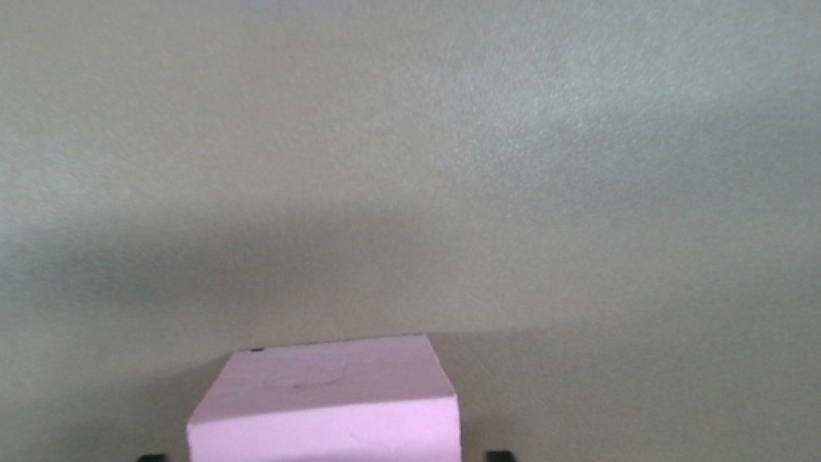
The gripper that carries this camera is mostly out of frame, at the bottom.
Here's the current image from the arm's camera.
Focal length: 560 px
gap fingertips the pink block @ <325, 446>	44 mm.
